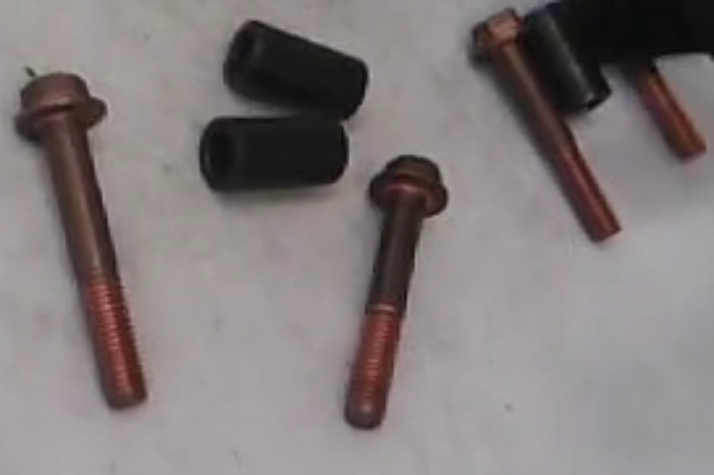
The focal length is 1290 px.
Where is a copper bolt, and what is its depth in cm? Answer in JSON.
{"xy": [56, 106], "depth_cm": 27.7}
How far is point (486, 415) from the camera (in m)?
0.33
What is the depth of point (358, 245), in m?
0.33
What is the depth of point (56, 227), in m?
0.28
